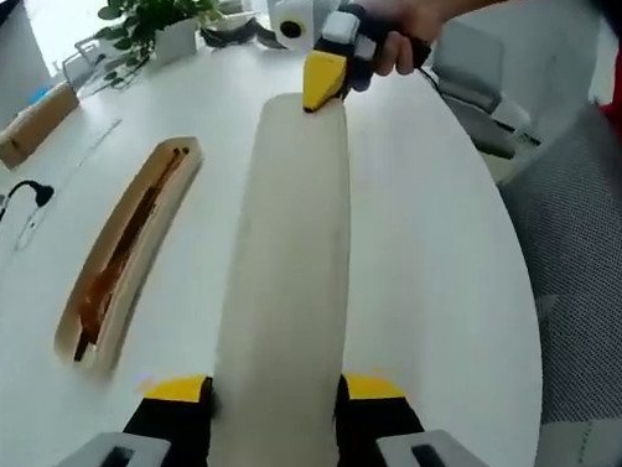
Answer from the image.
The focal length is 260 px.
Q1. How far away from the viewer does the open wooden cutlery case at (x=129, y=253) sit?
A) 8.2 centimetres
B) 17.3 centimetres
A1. B

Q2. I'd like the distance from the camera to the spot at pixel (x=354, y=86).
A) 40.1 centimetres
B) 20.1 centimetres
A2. B

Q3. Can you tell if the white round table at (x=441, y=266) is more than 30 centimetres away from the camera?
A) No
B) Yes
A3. A

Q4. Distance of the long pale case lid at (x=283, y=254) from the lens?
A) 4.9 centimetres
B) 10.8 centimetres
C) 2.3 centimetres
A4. B

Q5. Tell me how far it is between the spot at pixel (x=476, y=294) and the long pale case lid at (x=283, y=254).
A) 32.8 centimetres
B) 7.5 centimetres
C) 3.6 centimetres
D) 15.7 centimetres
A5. D

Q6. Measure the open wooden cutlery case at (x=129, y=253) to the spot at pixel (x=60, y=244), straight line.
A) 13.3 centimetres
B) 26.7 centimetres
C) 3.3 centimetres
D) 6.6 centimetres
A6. A

